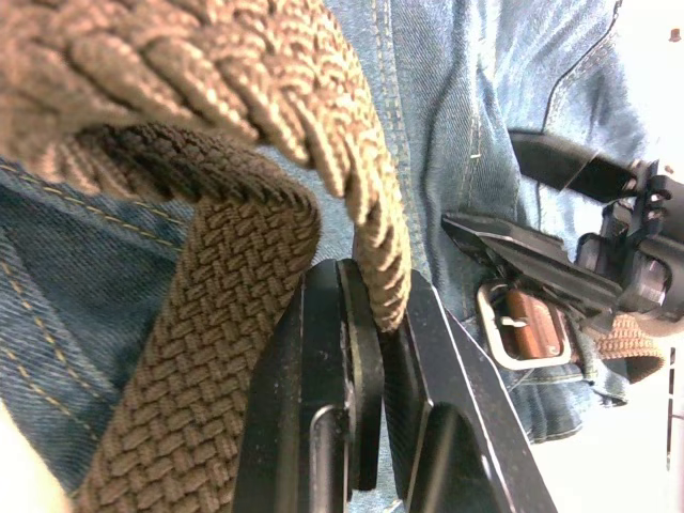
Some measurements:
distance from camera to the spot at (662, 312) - 17.6cm
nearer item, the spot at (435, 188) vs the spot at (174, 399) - the spot at (174, 399)
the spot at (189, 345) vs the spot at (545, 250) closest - the spot at (189, 345)
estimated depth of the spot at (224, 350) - 9.0cm
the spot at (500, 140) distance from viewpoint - 18.7cm
